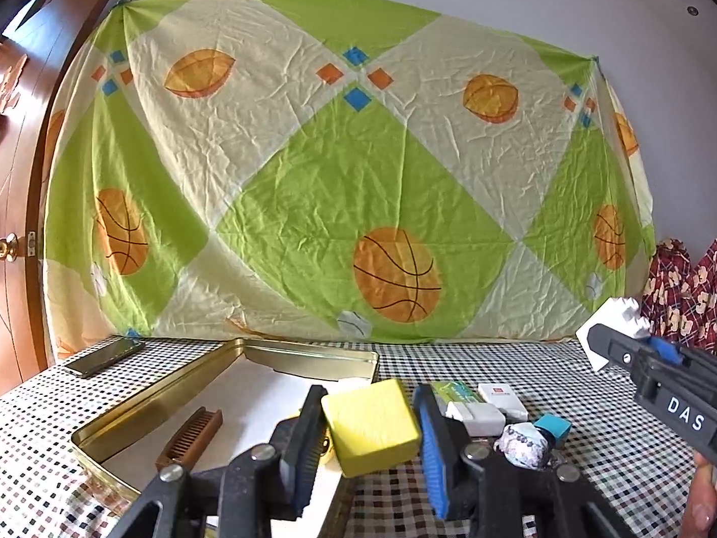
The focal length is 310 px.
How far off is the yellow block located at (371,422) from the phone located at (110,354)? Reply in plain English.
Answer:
51.0 centimetres
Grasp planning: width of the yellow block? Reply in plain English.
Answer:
Just about 2.8 centimetres.
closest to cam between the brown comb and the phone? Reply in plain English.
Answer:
The brown comb is the nearer one.
